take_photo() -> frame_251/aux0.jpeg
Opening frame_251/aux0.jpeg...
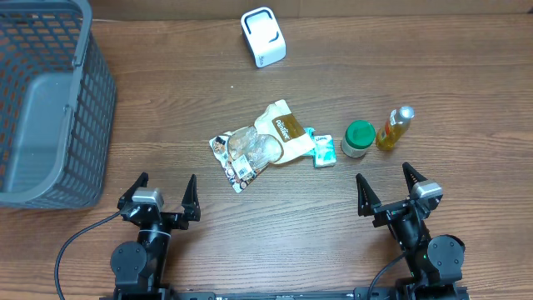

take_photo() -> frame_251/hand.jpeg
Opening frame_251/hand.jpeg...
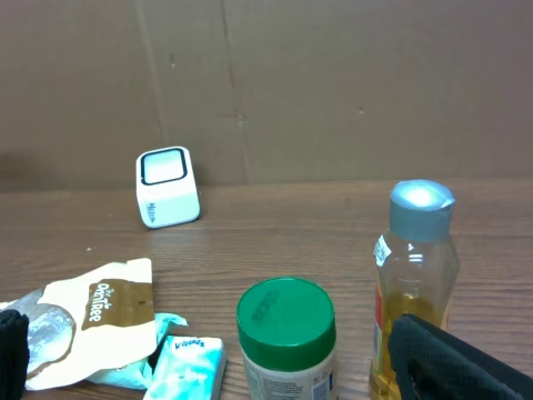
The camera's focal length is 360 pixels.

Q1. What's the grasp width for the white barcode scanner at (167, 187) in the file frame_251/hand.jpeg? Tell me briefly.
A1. 3.5 inches wide.

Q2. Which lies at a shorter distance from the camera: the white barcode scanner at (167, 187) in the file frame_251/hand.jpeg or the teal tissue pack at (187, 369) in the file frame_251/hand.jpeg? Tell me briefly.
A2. The teal tissue pack sits closer.

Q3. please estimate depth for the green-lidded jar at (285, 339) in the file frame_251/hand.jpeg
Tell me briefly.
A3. Roughly 8.6 inches from the viewpoint.

